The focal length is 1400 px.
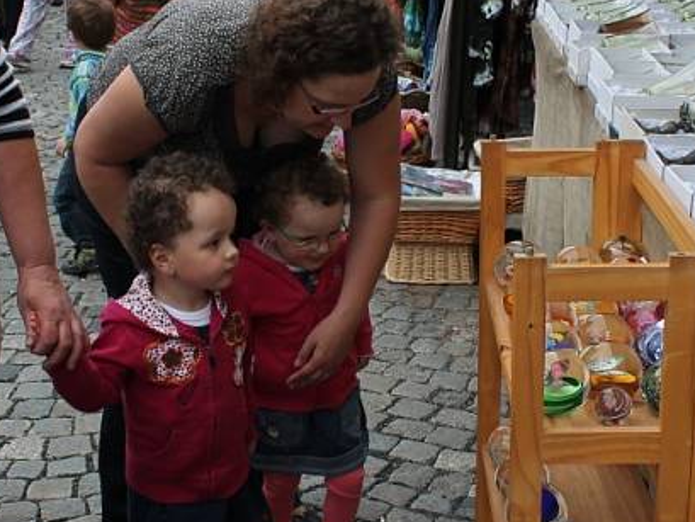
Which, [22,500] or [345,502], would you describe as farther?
[22,500]

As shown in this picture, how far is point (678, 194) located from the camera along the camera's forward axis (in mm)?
2848

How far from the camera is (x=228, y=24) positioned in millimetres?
2763

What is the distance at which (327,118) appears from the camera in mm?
2700

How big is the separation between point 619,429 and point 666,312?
24cm

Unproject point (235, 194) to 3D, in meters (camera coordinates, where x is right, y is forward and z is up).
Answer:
(-0.24, 3.05, 0.14)

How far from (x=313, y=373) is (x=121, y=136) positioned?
0.68 m

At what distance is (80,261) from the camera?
5.87 m

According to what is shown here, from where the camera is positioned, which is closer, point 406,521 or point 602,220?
point 602,220

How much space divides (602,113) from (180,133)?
138cm

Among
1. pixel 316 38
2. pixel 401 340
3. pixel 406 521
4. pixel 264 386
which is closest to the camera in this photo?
pixel 316 38

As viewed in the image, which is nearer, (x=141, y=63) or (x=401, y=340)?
(x=141, y=63)

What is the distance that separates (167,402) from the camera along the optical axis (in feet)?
9.59

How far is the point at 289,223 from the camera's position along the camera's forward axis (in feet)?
9.89

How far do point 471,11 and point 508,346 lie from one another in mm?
4212

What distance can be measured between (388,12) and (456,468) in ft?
6.34

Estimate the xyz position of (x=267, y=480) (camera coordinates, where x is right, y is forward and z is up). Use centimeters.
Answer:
(-20, 350, -54)

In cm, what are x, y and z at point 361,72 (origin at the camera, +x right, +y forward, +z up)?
(3, 262, 35)

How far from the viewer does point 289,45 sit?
2.56 metres

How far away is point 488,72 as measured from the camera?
22.5 feet

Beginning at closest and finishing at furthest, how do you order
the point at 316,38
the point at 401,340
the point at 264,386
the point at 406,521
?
the point at 316,38
the point at 264,386
the point at 406,521
the point at 401,340

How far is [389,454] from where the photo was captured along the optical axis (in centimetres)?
434

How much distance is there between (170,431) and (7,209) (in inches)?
23.5
